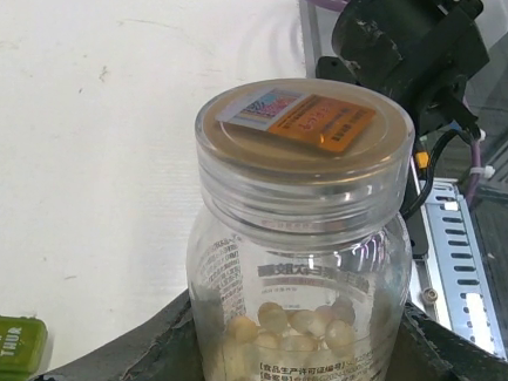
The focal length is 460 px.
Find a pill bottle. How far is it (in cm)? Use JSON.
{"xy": [300, 251], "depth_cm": 8.2}
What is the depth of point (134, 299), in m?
0.29
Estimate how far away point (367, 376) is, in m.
0.10
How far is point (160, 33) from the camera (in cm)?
39.5
